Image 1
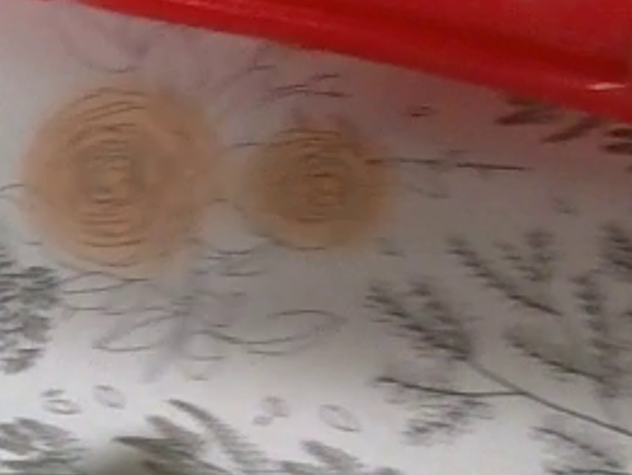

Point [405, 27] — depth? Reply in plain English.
Looks like 17.3 centimetres.
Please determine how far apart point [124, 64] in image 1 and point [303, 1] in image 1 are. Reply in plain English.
approx 5.2 centimetres
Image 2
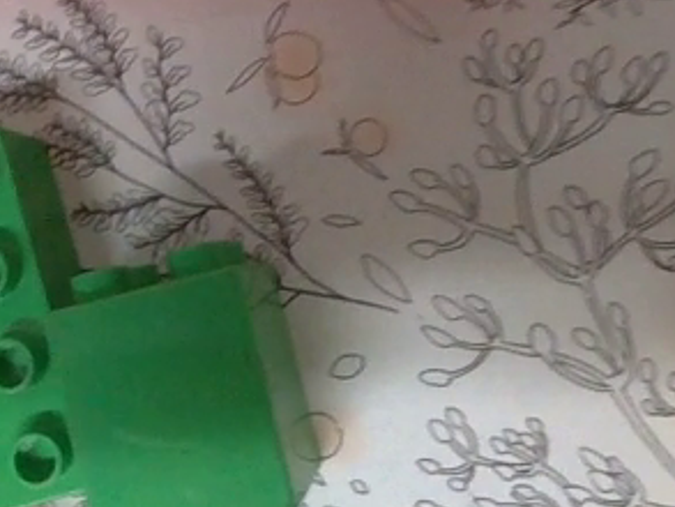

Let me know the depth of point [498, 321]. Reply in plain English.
Looks like 16.1 centimetres.
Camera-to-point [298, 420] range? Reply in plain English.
It's 15.1 centimetres away.
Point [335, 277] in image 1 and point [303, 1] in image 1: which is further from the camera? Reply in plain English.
My answer is point [335, 277] in image 1.
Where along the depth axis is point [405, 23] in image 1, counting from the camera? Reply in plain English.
Its depth is about 17.2 centimetres.
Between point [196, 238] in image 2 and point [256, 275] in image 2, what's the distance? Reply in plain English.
approx 2.4 centimetres
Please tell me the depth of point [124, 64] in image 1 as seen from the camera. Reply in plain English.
Somewhere near 20.6 centimetres.
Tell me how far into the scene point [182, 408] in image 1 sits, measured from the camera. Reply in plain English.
It's about 19.4 centimetres away.
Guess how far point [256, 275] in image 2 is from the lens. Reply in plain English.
Maybe 14.8 centimetres.
